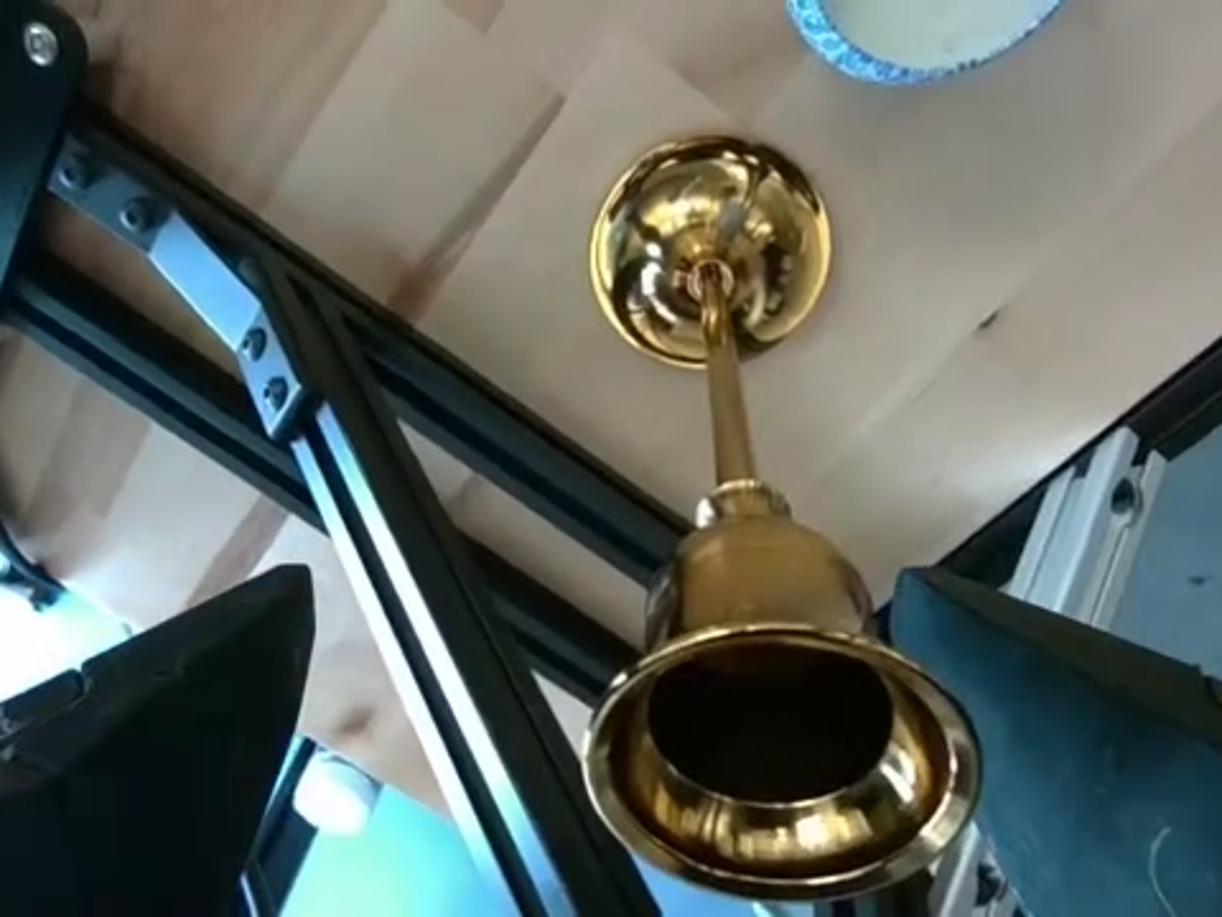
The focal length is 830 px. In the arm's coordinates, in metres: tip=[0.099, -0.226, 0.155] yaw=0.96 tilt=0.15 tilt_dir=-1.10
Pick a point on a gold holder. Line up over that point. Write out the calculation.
Gold holder: at (782, 752)
Spot straight below the gripper: (600, 610)
Gap right in the picture ≈ 0.017 m
Gap up in the picture ≈ 0.005 m, ignoring height (the point only appears below the landing spot because of the viewpoint)
Picture right, in the arm's axes = (cos(yaw), sin(yaw)) = (cos(0.96), sin(0.96)) = (0.574, 0.819)
Picture up, in the arm's axes = (-sin(yaw), cos(yaw)) = (-0.819, 0.574)
Move = gap right × picture right + gap up × picture up = 0.017 × (0.574, 0.819) + 0.005 × (-0.819, 0.574) = (0.006, 0.017) m
Target = tip + move = (0.099, -0.226) + (0.006, 0.017) = (0.105, -0.209) m
Length of the move = √(0.006² + 0.017²) = 0.018 m
Lined up before moving (within 0.02 m)? 0.018 < 0.02, so yes
